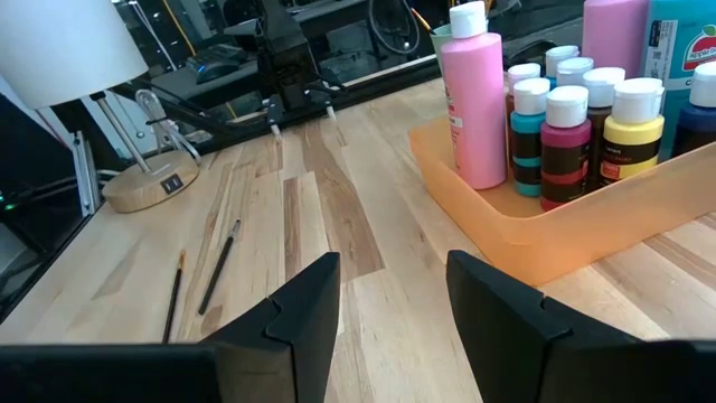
**Question:** Which gripper-frame move puts the fingers right at the tall pink bottle seen at <473, 77>? (Unit: centimetres)
**Answer:** 7.8 cm to the right, 4.7 cm up, 21.8 cm forward

**Question:** Left or right: where is the orange tray seen at <538, 244> relative to the jaws?
**Answer:** right

**Question:** Distance from the jaw tips to the orange tray seen at <538, 244> along the approach axis? (Unit: centimetres)
**Answer:** 10.5 cm

